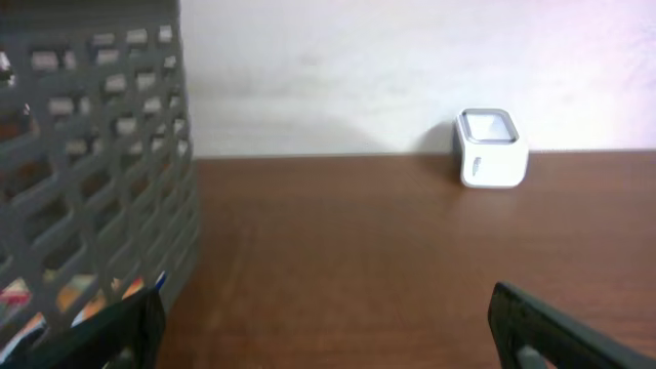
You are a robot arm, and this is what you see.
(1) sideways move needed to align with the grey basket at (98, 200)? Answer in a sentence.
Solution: With respect to the gripper tips, the lateral displacement of the grey basket at (98, 200) is 13.5 cm to the left.
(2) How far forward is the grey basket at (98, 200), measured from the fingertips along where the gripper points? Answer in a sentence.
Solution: The forward offset of the grey basket at (98, 200) from the gripper's fingertips along the tool axis is 10.0 cm.
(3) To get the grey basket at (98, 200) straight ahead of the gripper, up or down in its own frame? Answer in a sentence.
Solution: In gripper coordinates, pointing straight at the grey basket at (98, 200) requires the gripper to move down.
